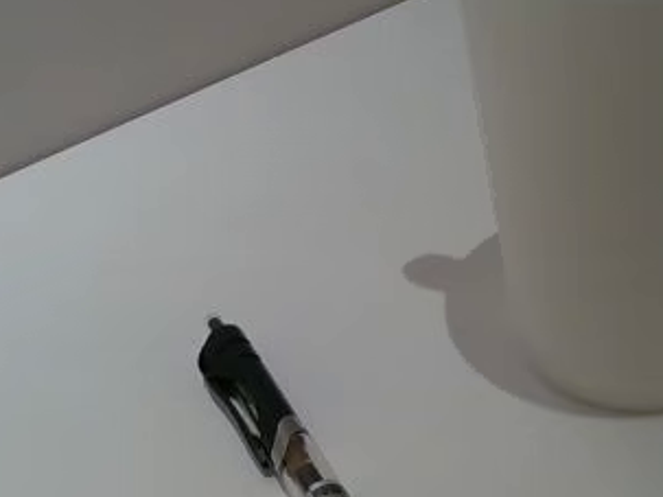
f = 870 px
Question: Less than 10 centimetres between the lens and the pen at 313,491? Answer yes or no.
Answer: No.

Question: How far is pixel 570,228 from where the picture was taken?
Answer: Looks like 19.7 centimetres.

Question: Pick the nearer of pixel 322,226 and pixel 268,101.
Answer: pixel 322,226

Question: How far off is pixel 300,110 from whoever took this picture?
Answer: Around 38.6 centimetres.

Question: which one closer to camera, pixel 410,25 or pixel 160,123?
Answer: The closer one is pixel 160,123.

